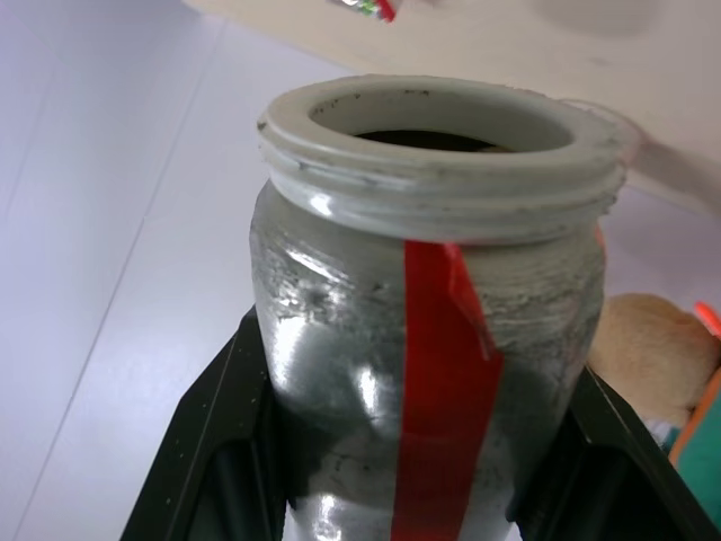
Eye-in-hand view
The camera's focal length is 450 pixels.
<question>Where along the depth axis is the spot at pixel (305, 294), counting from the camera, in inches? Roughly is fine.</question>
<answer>The estimated depth of the spot at pixel (305, 294) from the camera is 2 inches.</answer>
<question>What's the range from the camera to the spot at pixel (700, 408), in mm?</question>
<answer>Relative to the camera, the spot at pixel (700, 408) sits at a depth of 213 millimetres.</answer>
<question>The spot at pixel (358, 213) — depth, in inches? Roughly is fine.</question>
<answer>From the viewpoint of this photo, the spot at pixel (358, 213) is 2 inches away.</answer>
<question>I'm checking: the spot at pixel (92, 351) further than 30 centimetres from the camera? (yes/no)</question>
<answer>yes</answer>
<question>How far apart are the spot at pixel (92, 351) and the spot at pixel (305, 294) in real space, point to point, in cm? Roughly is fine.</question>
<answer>A straight line from the spot at pixel (92, 351) to the spot at pixel (305, 294) would be 74 centimetres long.</answer>
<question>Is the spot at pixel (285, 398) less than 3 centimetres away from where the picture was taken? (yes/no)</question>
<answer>no</answer>
